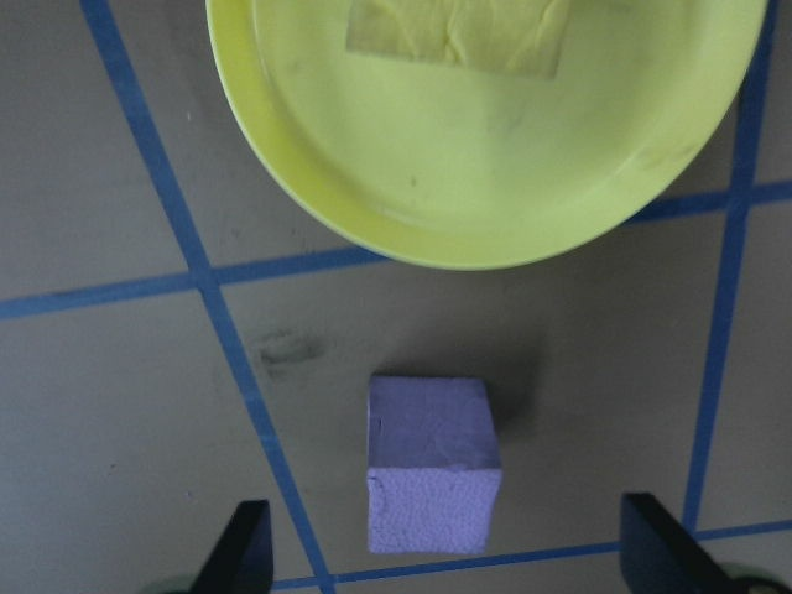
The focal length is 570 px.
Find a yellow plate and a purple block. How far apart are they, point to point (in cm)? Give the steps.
Yellow plate: pixel (496, 186), depth ≈ 23.6 cm
Purple block: pixel (433, 480), depth ≈ 24.2 cm
Difference across the image ≈ 12.6 cm
Depth difference = 24.2 − 23.6 = 0.6 cm
Straight-line distance = √(difference across the image² + depth difference²) = √(12.6² + 0.6²) = 12.6 cm
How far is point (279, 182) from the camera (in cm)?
21.6
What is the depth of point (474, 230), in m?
0.24
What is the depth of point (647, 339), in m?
0.28
